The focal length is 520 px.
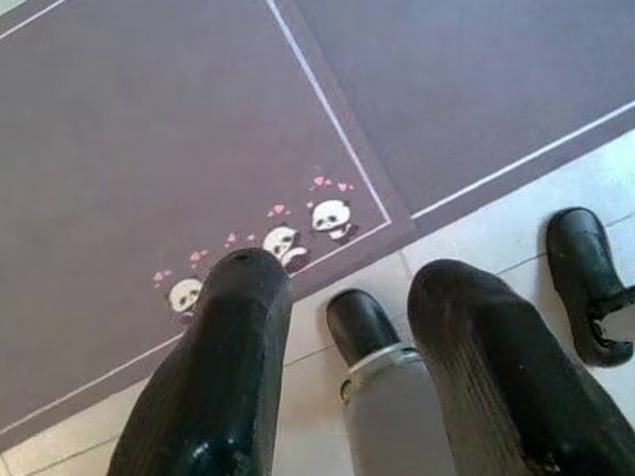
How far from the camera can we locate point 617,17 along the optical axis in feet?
1.96

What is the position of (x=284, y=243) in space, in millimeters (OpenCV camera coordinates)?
(-40, 6, 631)

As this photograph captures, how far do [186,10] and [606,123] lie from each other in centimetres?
50.8

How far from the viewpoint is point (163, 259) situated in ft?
2.10

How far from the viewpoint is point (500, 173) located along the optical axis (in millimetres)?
626

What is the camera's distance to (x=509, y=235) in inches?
24.79

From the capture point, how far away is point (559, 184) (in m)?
0.62

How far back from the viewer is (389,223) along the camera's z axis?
642mm

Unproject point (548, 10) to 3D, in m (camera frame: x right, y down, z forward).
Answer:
(0.265, -0.260, 0.597)

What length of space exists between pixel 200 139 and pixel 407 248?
0.28 metres

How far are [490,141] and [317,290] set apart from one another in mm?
276

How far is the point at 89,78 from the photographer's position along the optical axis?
615 millimetres

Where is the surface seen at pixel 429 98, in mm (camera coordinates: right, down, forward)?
(130, -163, 608)

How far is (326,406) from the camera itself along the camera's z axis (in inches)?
26.49

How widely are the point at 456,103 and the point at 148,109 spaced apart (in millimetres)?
361

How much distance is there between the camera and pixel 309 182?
2.023 feet

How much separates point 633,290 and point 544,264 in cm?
13.4

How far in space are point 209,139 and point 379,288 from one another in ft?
0.90
